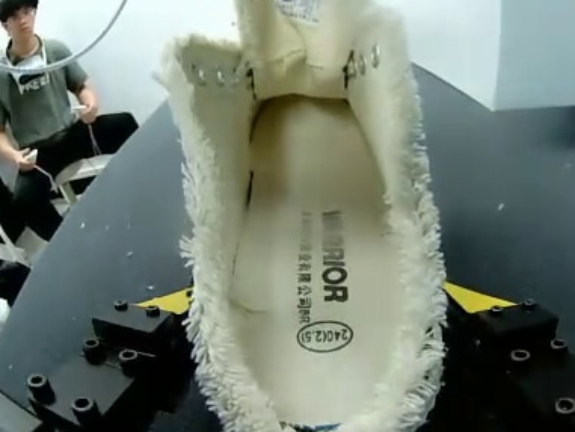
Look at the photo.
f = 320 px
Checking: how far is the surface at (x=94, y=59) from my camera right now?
1357 mm, roughly.

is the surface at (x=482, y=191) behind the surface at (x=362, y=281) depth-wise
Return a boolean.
true

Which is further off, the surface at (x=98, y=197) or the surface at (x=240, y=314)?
the surface at (x=98, y=197)

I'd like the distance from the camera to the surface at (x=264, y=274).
114 mm, roughly.

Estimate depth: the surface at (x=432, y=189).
Roughly 176 mm from the viewpoint.

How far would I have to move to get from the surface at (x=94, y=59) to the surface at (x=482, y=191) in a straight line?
About 1869 mm, straight-line.

